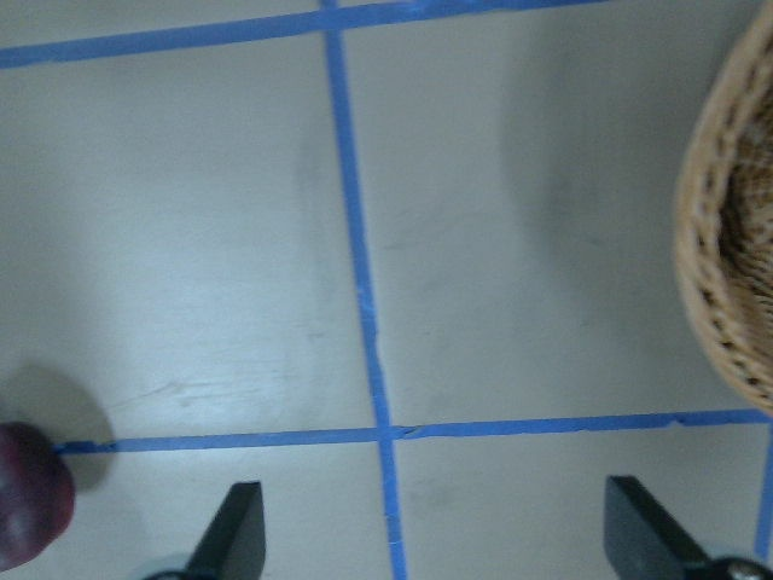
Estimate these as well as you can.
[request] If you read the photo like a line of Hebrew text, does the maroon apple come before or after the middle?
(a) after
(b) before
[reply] (a)
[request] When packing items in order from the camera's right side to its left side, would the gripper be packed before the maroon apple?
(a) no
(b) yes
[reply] (b)
